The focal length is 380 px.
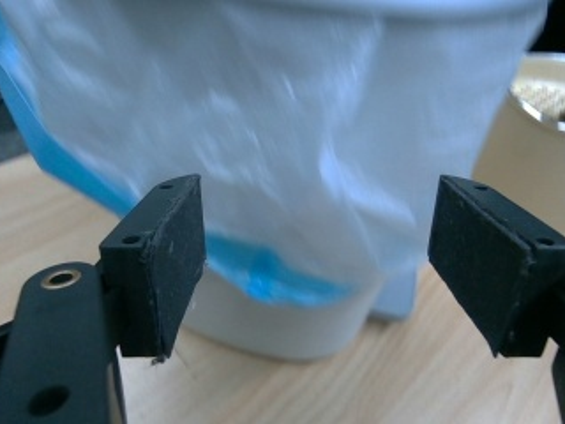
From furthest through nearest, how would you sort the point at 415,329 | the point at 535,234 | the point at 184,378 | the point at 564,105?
the point at 564,105
the point at 415,329
the point at 184,378
the point at 535,234

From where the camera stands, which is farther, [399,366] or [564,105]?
[564,105]

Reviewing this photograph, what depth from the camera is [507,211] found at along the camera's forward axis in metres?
0.084

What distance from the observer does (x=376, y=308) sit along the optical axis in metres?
0.279

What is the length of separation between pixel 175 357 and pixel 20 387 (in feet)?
0.808

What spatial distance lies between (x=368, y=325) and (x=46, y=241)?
0.289m

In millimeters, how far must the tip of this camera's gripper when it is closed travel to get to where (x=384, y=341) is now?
218

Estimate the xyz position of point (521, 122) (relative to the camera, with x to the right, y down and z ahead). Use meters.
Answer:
(0.196, -0.073, 0.306)

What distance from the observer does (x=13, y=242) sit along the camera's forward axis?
342mm

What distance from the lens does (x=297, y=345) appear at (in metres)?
0.264

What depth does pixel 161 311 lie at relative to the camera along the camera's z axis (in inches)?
3.09

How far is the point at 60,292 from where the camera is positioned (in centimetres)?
6.8

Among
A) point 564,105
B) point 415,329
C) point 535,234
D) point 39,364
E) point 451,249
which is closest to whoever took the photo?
point 39,364

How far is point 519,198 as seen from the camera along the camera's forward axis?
1.123ft

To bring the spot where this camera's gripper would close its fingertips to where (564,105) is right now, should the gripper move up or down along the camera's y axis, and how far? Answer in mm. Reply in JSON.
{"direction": "up", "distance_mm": 106}

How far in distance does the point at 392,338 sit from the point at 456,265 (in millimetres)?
222

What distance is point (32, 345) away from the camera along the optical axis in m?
0.057

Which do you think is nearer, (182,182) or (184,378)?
(182,182)

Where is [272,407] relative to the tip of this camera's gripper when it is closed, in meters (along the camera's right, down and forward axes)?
(-0.019, 0.130, 0.146)

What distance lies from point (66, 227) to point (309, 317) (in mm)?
255

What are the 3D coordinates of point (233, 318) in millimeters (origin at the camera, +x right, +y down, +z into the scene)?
(-32, 71, 255)

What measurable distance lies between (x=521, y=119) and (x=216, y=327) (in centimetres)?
29.0

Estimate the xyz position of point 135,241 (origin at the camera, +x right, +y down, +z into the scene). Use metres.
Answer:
(-0.029, 0.006, 0.076)

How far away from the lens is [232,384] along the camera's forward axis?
0.876 ft

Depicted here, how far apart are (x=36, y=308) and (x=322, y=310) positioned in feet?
0.585

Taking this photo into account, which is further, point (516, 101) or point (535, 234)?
point (516, 101)

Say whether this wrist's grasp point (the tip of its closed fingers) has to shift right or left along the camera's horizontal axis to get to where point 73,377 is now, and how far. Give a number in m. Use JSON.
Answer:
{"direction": "left", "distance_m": 0.041}
